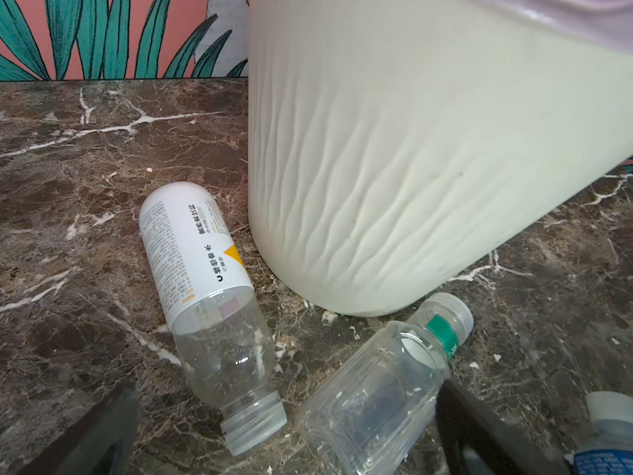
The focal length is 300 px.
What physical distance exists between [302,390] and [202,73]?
1.507 feet

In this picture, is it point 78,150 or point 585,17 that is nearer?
point 585,17

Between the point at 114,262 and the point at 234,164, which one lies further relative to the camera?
the point at 234,164

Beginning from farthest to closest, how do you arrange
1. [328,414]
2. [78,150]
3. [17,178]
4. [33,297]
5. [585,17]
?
[78,150], [17,178], [33,297], [328,414], [585,17]

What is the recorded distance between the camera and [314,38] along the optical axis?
12.1cm

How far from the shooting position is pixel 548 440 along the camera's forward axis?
28.0 centimetres

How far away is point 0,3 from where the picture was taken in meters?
0.307

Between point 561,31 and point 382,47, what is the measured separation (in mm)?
50

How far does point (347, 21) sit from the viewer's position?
0.109m

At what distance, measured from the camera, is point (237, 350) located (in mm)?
201

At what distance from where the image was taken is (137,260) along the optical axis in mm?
265

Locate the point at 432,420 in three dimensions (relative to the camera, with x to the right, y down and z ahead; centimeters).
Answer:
(9.1, 13.7, 26.2)

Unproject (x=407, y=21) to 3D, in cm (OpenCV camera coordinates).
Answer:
(2.9, -6.6, 10.0)

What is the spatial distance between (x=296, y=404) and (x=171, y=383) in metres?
0.097

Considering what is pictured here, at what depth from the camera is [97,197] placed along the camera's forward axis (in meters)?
0.287

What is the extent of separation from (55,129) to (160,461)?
0.347 metres

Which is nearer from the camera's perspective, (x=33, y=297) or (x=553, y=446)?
(x=33, y=297)

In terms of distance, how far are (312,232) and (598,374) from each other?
1.058 ft

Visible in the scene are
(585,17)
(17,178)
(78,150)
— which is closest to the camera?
(585,17)

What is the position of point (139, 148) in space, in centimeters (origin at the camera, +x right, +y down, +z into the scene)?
(-20.9, -9.7, 33.3)

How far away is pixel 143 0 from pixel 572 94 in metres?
0.475

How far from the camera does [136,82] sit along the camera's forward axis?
0.393m

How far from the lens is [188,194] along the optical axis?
0.233 metres
